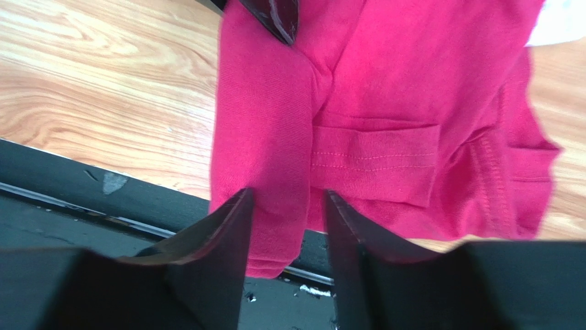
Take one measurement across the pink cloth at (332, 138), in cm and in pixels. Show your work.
Real size ≈ 19.3 cm
Edge pixels: (214, 138), (544, 138)
Size in the image = 544 − 214 = 330 px
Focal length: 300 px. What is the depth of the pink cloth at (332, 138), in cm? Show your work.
Distance from the camera = focal length × real size ÷ size in the image = 300 × 19.3 ÷ 330 = 17.5 cm
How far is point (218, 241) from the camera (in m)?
0.086
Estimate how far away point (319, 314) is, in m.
0.203
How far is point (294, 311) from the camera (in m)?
0.203
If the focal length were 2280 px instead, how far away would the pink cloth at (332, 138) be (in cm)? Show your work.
Distance from the camera = focal length × real size ÷ size in the image = 2280 × 19.3 ÷ 330 = 133.3 cm
